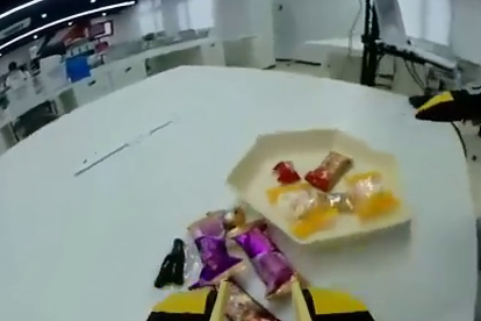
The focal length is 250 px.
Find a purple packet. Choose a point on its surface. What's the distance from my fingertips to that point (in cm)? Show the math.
Where the fingertips would meet: pixel (251, 279), depth ~ 12.4 cm
Purple packet: pixel (273, 266), depth ~ 19.2 cm
Ahead = object depth - fingertip depth = 19.2 - 12.4 = 6.8 cm
Right of the fingertips ~ 1.7 cm
Down from the fingertips ~ 1.6 cm
Distance = sqrt(ahead**2 + right**2 + down**2) = sqrt(6.8**2 + 1.7**2 + 1.6**2) = 7.2 cm
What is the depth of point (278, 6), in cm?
387.7
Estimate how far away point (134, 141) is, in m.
0.441
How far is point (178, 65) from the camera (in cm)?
291.0
